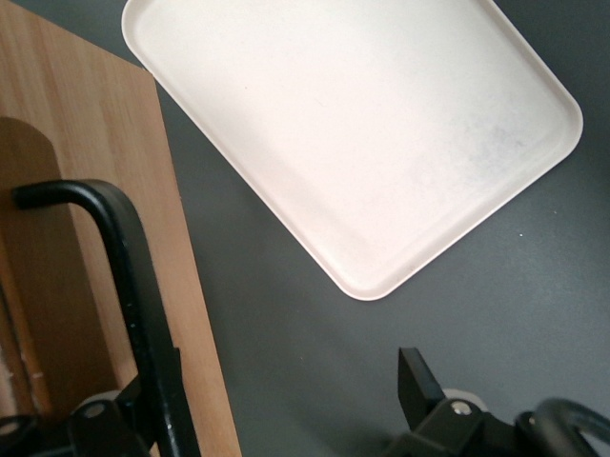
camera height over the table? roughly 37.4 cm
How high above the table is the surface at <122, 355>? roughly 24.8 cm
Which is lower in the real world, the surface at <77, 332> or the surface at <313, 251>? the surface at <313, 251>
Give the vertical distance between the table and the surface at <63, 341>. roughly 27.3 cm
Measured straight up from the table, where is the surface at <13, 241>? roughly 27.8 cm
